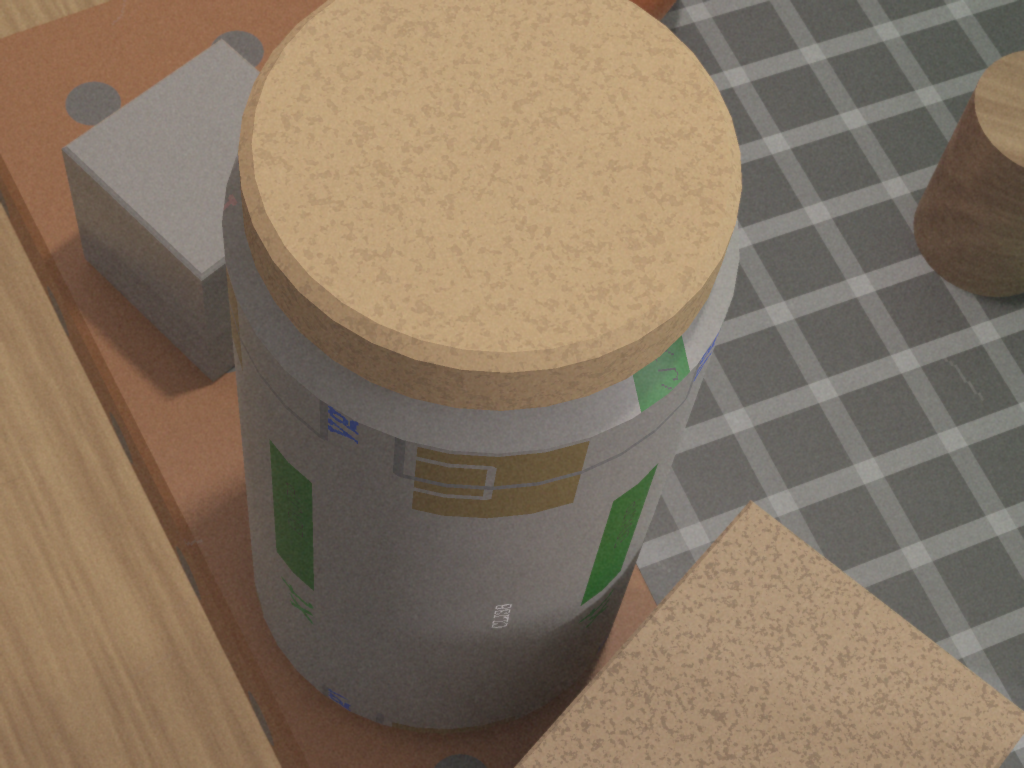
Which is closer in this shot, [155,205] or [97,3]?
[155,205]

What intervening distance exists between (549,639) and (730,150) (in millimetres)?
111

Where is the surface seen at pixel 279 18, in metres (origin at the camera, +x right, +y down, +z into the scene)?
(-0.059, -0.092, 0.466)

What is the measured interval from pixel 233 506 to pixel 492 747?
0.077 m

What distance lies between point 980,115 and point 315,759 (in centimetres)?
20.0

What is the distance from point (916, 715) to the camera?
1.083 ft

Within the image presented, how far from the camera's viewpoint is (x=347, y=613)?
12.98 inches

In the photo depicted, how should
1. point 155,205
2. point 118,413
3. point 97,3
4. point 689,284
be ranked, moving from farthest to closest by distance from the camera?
point 97,3
point 118,413
point 155,205
point 689,284

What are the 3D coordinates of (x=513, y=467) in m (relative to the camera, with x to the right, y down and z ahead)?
(0.000, 0.012, 0.269)

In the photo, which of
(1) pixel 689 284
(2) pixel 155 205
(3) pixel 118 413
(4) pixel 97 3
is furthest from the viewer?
(4) pixel 97 3

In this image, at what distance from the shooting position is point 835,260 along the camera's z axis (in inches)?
17.52

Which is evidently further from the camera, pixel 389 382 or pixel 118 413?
pixel 118 413

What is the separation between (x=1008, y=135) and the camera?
40.5 centimetres

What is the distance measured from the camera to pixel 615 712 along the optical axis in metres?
0.326

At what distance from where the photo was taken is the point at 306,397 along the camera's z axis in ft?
0.881

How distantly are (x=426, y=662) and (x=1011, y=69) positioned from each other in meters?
0.192

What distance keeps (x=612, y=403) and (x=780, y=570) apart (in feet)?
0.292

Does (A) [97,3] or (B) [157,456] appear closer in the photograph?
(B) [157,456]

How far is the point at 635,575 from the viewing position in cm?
40.1

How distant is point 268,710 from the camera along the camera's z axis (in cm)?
38.2

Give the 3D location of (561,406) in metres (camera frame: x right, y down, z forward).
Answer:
(0.007, 0.003, 0.264)

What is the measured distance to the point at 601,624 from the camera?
0.361 meters

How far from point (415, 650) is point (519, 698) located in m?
0.038
